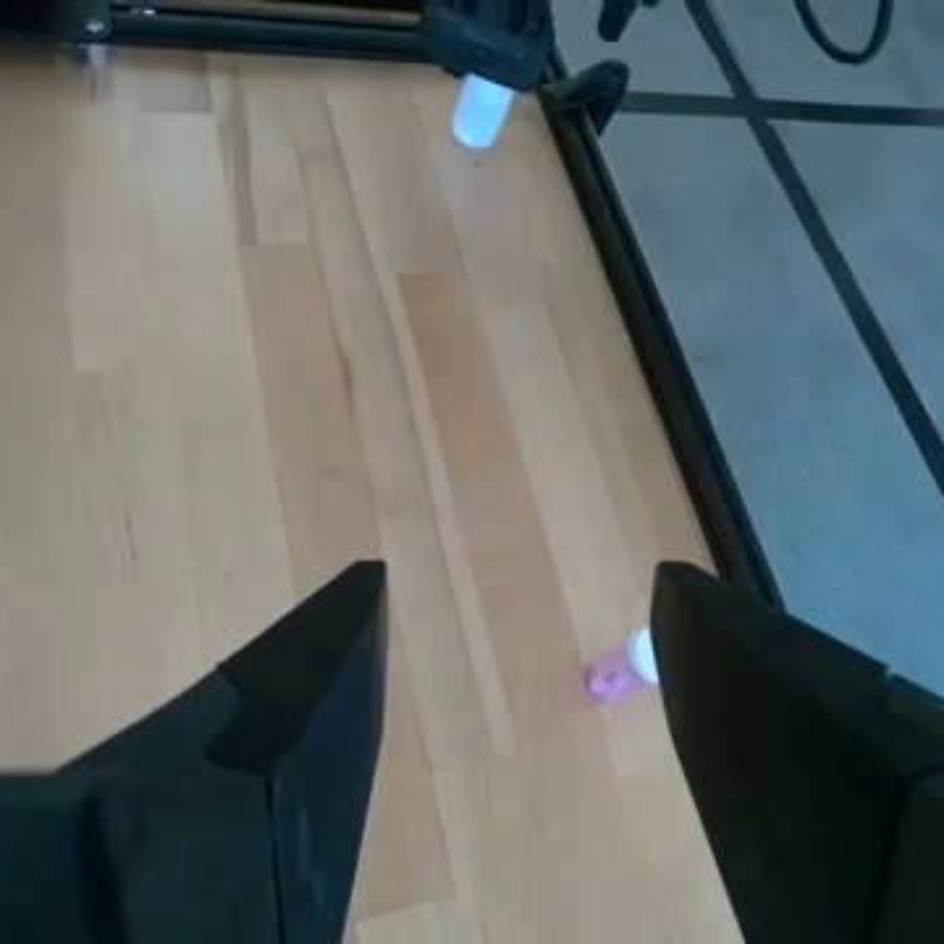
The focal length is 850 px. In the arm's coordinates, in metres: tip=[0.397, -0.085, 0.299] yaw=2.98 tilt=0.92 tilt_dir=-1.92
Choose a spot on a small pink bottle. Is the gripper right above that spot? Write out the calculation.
Small pink bottle: at (622, 672)
Where the gripper would land: (278, 854)
Gap right in the picture ≈ 0.162 m
Gap up in the picture ≈ 0.087 m
Picture right, in the arm's axes = (cos(yaw), sin(yaw)) = (cos(2.98), sin(2.98)) = (-0.987, 0.161)
Picture up, in the arm's axes = (-sin(yaw), cos(yaw)) = (-0.161, -0.987)
Move = gap right × picture right + gap up × picture up = 0.162 × (-0.987, 0.161) + 0.087 × (-0.161, -0.987) = (-0.174, -0.060) m
New position = tip + move = (0.397, -0.085) + (-0.174, -0.060) = (0.223, -0.145) m
Length of the move = √((-0.174)² + (-0.060)²) = 0.184 m
Lined up (within 0.02 m)? 0.184 ≥ 0.02, so no
